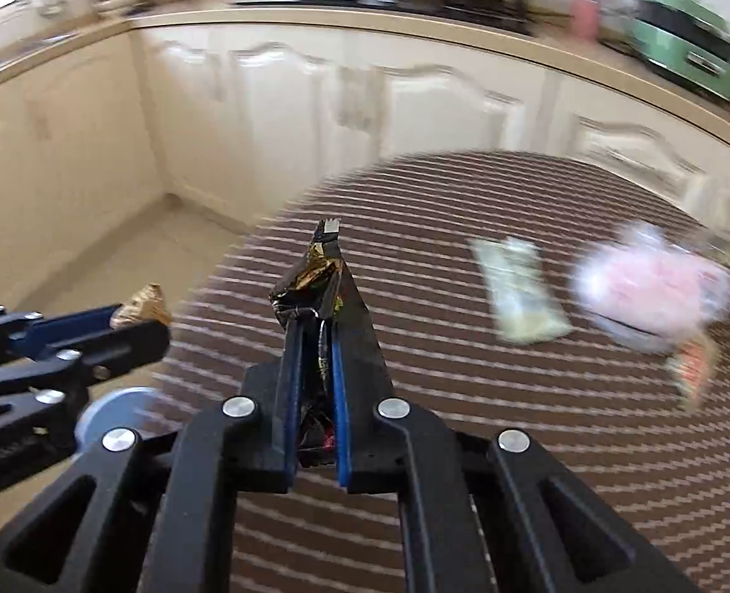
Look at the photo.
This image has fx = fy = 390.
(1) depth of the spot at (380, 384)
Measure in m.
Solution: 0.094 m
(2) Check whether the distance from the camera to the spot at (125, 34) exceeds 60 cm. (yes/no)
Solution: yes
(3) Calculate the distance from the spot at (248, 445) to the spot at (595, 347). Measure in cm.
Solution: 22.6 cm
